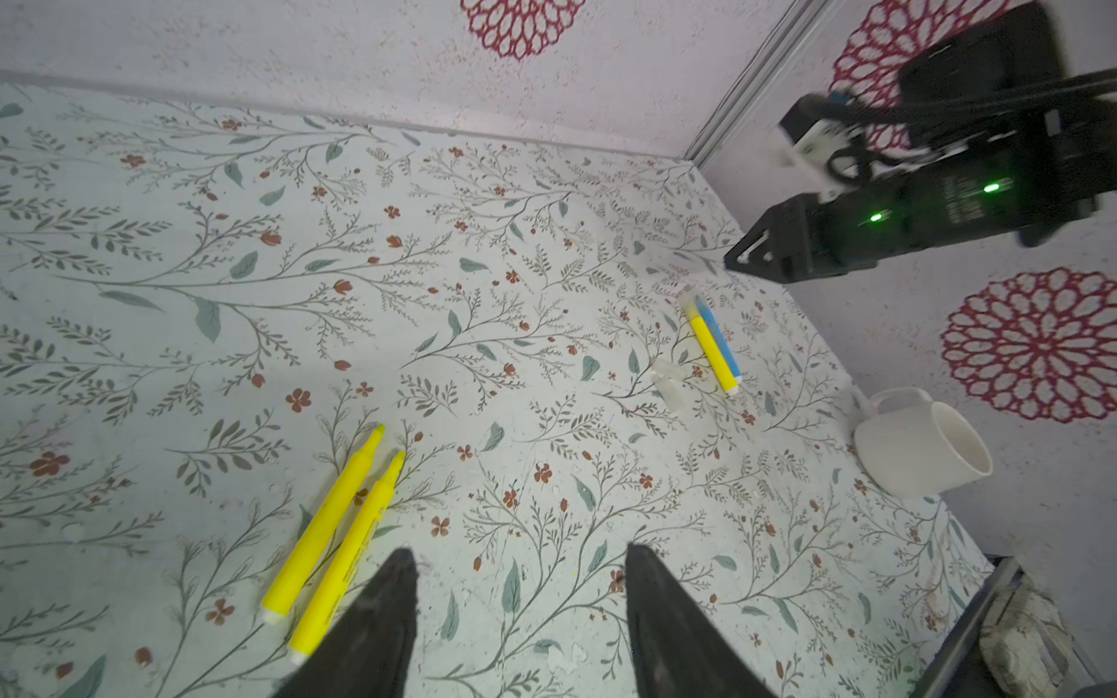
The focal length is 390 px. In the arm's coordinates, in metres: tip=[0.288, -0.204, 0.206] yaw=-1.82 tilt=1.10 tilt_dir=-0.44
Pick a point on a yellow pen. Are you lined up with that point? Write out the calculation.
Yellow pen: at (339, 587)
Spot straight below the gripper: (421, 603)
Error right in the picture ≈ -0.050 m
Error up in the picture ≈ 0.006 m
Picture right, in the arm's axes = (cos(yaw), sin(yaw)) = (cos(-1.82), sin(-1.82)) = (-0.247, -0.969)
Picture up, in the arm's axes = (-sin(yaw), cos(yaw)) = (0.969, -0.247)
Move = error right × picture right + error up × picture up = -0.050 × (-0.247, -0.969) + 0.006 × (0.969, -0.247) = (0.018, 0.047) m
Target = tip + move = (0.288, -0.204) + (0.018, 0.047) = (0.306, -0.157) m
Distance to move = √(0.018² + 0.047²) = 0.050 m
Lined up (within 0.02 m)? 0.050 ≥ 0.02, so no
